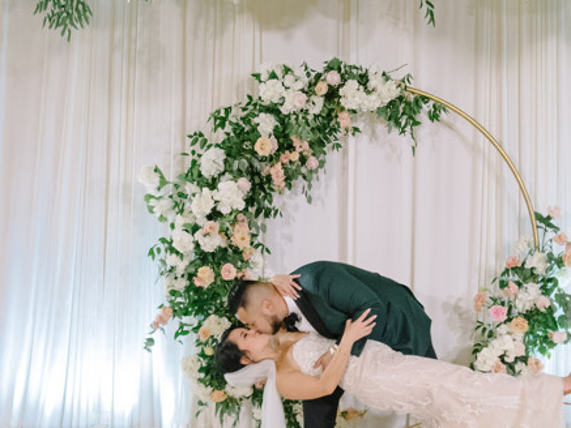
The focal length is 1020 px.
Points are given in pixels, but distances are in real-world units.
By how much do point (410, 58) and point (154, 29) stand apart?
4.45ft

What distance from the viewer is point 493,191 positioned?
524 cm

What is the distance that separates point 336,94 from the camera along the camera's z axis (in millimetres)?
5121

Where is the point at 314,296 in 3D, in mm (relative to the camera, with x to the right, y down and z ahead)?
(131, 363, 4549)

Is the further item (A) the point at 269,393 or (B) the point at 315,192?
(B) the point at 315,192

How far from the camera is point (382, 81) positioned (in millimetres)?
5075

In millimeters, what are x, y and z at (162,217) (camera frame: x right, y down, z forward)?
(-584, 11, 5000)

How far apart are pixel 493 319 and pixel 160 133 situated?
76.8 inches

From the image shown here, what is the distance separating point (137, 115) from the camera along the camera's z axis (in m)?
5.38

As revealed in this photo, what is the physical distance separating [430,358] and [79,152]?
219 centimetres

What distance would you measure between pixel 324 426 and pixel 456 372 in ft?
2.37

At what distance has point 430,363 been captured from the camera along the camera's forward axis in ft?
13.0

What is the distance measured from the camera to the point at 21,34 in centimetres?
541

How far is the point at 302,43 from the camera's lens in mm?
5366

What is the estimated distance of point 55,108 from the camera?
5377 millimetres

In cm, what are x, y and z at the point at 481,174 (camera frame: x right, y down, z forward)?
(102, -21, 525)

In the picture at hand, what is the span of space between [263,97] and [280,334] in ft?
4.42

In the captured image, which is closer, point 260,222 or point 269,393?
point 269,393

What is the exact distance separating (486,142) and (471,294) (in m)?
0.79

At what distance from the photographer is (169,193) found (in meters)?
5.07
